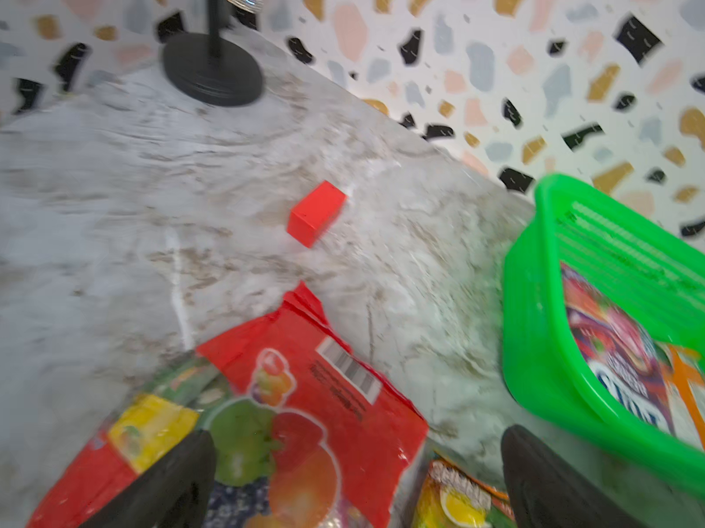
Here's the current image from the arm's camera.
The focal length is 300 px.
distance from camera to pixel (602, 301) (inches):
11.3
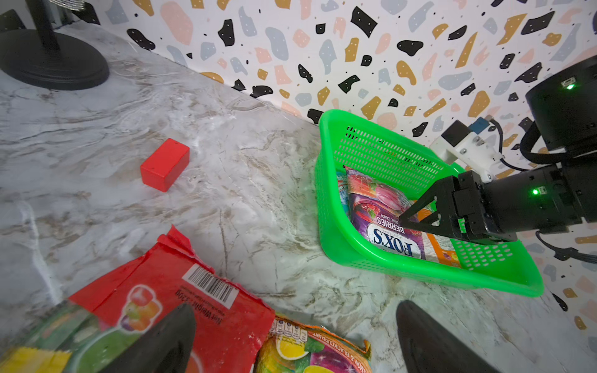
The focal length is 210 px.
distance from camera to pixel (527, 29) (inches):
15.5
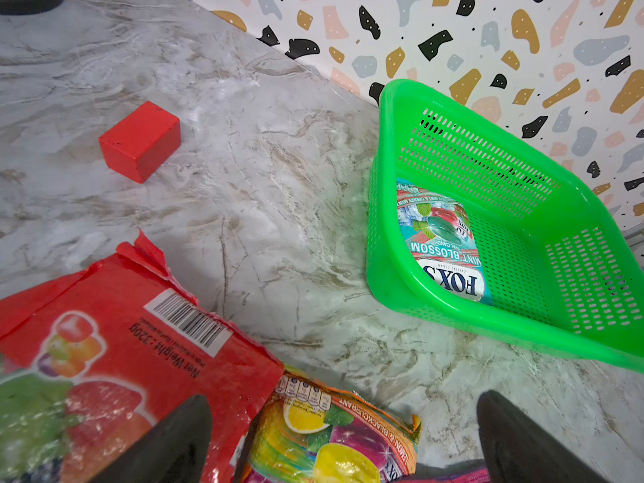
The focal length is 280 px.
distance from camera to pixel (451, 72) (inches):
16.5
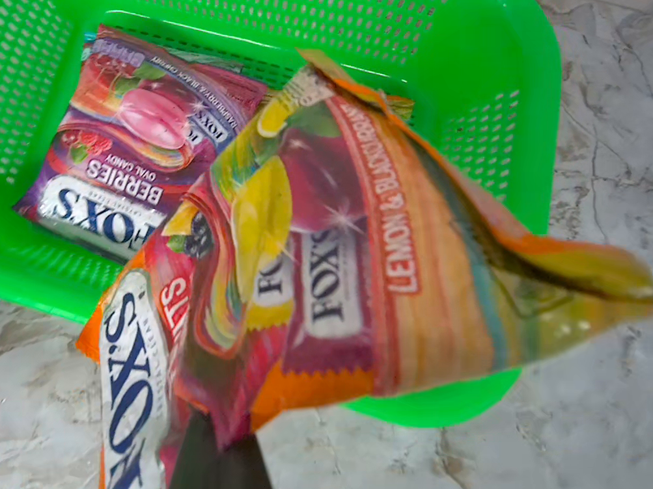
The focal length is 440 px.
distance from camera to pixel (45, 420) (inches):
11.7
